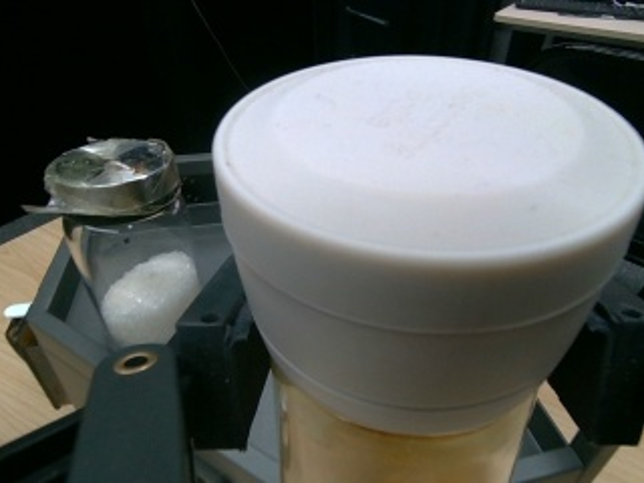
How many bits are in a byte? Eight bits
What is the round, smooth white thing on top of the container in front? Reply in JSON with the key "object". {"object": "lid"}
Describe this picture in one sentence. A dark gripper is around a container with a big white lid, and behind it a clear jar of white grains stands in a grey tray on a wooden surface.
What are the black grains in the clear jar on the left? The grains are white, not black.
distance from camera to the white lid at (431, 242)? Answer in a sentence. The scene depth at the white lid at (431, 242) is 46 millimetres.
